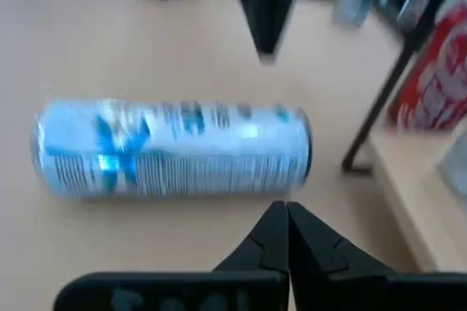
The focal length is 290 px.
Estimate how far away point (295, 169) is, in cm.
19.5
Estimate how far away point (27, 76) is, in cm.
25.2
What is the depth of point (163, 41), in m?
0.338
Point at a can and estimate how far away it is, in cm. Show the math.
Location: (173, 148)
Opposite edges: (32, 149), (311, 144)
Span in pixels = √((311 − 32)² + (149 − 144)²) = 279 px
Physical span ≈ 16.3 cm
Depth = focal length × physical span / span in pixels = 290 × 16.3 / 279 = 16.9 cm
